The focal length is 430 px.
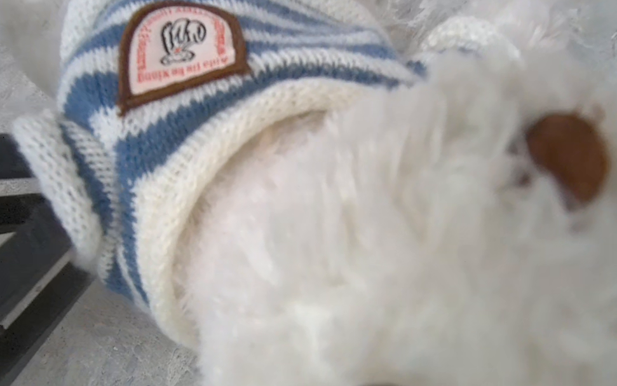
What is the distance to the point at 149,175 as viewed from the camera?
3.89 inches

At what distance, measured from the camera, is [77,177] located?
4.29 inches

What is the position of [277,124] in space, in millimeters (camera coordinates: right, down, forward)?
(-7, -13, 96)

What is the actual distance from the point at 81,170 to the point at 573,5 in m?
0.225

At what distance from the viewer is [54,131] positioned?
4.36 inches

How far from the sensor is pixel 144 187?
0.099 meters

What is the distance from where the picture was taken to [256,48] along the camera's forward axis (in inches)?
4.24

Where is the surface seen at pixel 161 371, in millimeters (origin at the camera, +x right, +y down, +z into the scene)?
(-71, 80, 194)

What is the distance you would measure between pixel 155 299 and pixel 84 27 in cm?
8.1

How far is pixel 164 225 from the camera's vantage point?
9.5cm

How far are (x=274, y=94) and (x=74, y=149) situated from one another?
0.056m

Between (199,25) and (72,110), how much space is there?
41 mm

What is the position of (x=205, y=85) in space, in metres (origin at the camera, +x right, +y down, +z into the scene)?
(-0.025, -0.023, 0.103)

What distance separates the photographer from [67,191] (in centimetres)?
10.6

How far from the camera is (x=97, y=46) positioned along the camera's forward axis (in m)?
0.117

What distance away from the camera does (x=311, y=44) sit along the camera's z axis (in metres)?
0.111

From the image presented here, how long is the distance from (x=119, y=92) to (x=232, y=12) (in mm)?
35
